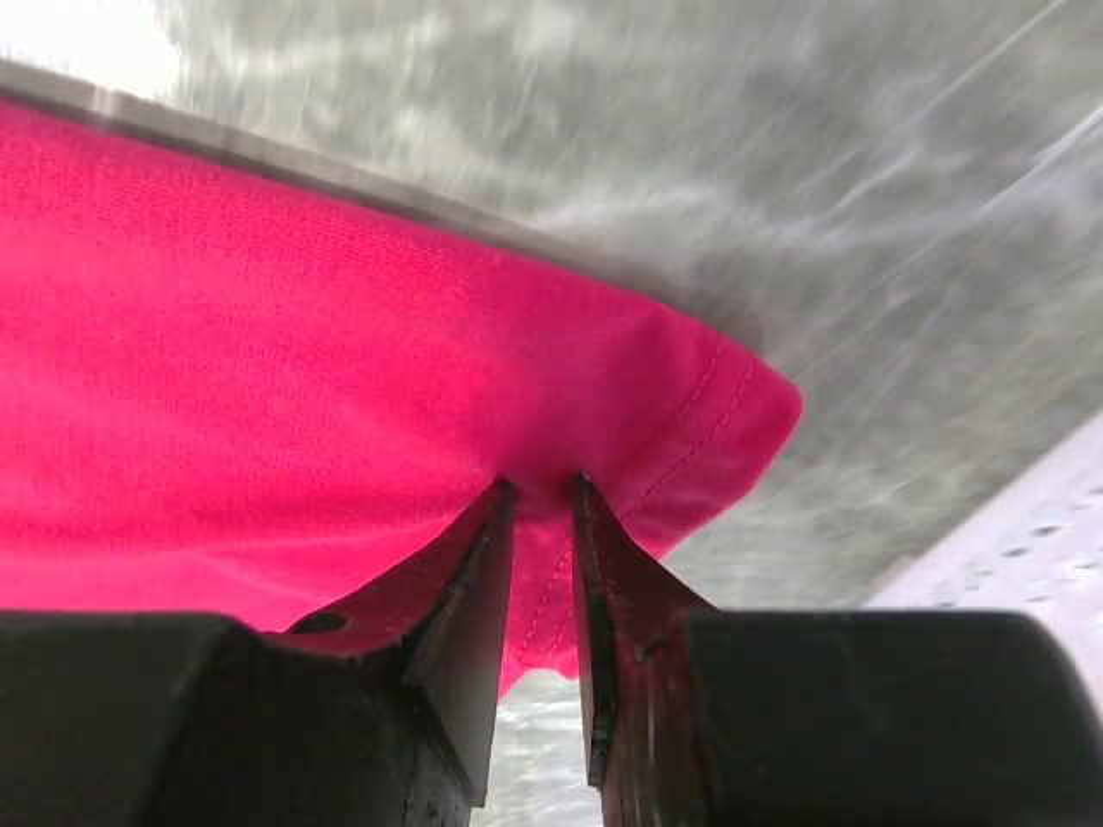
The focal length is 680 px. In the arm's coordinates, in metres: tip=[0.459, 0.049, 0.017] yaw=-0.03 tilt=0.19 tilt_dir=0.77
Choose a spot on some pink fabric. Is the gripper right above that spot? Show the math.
Pink fabric: at (266, 379)
Where the gripper would land: (541, 494)
Error right in the picture ≈ -0.047 m
Error up in the picture ≈ 0.038 m
Picture right, in the arm's axes = (cos(yaw), sin(yaw)) = (cos(-0.03), sin(-0.03)) = (1.000, -0.030)
Picture up, in the arm's axes = (-sin(yaw), cos(yaw)) = (0.030, 1.000)
Move = error right × picture right + error up × picture up = -0.047 × (1.000, -0.030) + 0.038 × (0.030, 1.000) = (-0.046, 0.039) m
Goal = tip + move = (0.459, 0.049) + (-0.046, 0.039) = (0.413, 0.088) m
Distance to move = √((-0.046)² + 0.039²) = 0.060 m
Lined up (within 0.02 m)? 0.060 ≥ 0.02, so no
